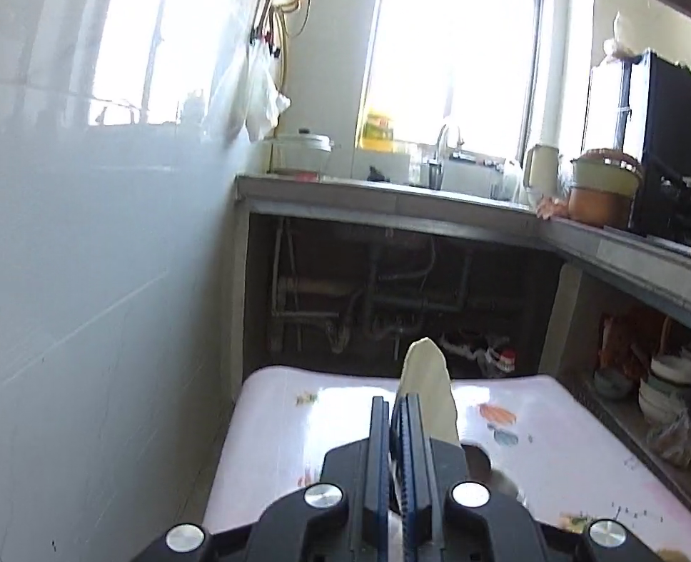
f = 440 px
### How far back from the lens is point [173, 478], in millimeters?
Approx. 872 millimeters.

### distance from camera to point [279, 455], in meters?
Approx. 0.511 meters.

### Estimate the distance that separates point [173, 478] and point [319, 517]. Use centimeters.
Approx. 97.6 centimeters.

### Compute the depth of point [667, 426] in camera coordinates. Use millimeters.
Approx. 710 millimeters.

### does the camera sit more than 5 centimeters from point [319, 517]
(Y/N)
Y.

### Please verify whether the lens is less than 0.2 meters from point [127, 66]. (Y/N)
N.

